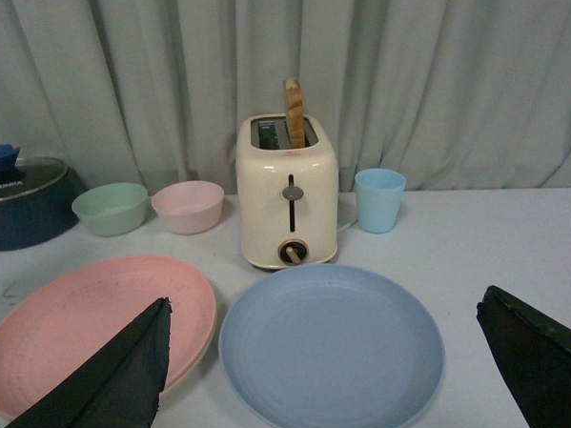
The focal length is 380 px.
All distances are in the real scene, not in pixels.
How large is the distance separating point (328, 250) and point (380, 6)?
36.3cm

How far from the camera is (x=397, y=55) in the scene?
22.53 inches

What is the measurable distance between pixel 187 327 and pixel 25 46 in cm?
50.1

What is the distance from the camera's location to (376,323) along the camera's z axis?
1.417 feet

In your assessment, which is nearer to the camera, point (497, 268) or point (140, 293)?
point (140, 293)

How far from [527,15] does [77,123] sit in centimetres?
71.5

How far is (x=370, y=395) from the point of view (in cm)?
35.6

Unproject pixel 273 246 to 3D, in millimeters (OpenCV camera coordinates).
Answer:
(-16, 42, 494)

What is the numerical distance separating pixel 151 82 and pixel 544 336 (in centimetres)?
63.5

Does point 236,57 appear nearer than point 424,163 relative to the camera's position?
Yes

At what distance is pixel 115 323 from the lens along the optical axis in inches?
17.20

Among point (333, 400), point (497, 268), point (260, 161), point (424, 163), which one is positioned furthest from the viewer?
point (424, 163)

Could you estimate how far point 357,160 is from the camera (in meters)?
0.681

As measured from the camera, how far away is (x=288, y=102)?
507 millimetres

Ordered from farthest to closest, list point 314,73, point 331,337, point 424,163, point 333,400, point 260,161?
point 424,163 > point 314,73 > point 260,161 > point 331,337 > point 333,400

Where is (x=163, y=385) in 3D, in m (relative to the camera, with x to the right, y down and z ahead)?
(-0.030, 0.042, 0.092)

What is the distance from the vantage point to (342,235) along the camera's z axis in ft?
1.987

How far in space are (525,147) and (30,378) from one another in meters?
0.796

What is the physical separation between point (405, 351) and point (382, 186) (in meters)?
0.292

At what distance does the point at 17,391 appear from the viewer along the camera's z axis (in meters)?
0.353

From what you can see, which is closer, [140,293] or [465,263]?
[140,293]

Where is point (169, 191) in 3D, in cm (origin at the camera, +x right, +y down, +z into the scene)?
(-20.3, -4.0, 65.9)

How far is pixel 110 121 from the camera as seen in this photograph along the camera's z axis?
2.062 ft
